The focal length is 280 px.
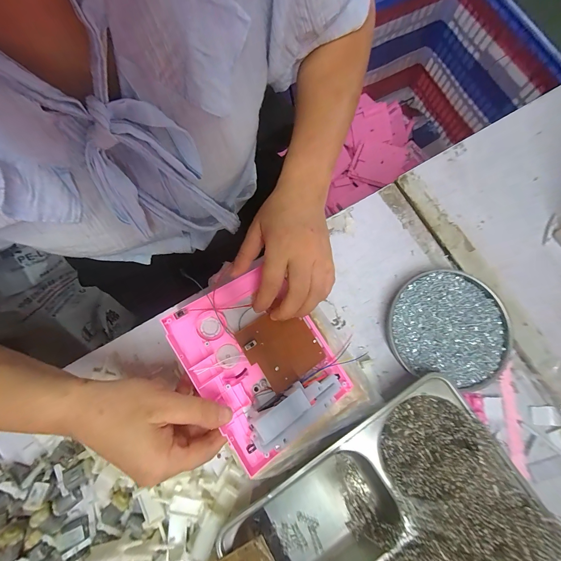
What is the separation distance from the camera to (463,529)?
248 millimetres

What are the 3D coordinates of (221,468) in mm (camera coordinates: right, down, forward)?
(-66, 211, 309)

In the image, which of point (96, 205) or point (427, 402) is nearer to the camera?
point (96, 205)

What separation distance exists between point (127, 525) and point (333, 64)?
528 mm

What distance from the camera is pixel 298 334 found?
0.295 meters

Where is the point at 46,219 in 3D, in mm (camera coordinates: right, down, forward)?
(-177, -47, 209)

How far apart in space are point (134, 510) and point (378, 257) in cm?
39.1

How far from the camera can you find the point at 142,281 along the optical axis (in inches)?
16.02

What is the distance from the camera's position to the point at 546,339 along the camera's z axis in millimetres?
329

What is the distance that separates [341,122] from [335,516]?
0.429 metres

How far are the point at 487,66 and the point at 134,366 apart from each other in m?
1.261

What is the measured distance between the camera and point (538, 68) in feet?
2.485

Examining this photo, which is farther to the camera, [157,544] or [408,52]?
[408,52]

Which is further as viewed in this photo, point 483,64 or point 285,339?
point 483,64

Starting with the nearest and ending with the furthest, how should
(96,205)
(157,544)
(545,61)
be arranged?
(96,205) < (157,544) < (545,61)

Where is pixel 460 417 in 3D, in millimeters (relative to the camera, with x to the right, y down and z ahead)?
(183, 139, 280)

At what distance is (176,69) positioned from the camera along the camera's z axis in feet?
0.623

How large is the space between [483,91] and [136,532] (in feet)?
4.471

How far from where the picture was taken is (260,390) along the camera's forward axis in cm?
27.4

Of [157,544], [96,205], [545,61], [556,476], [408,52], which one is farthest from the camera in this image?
[408,52]

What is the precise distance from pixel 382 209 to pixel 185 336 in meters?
0.292

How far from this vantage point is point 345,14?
10.97 inches

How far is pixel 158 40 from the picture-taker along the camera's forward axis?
0.564 ft
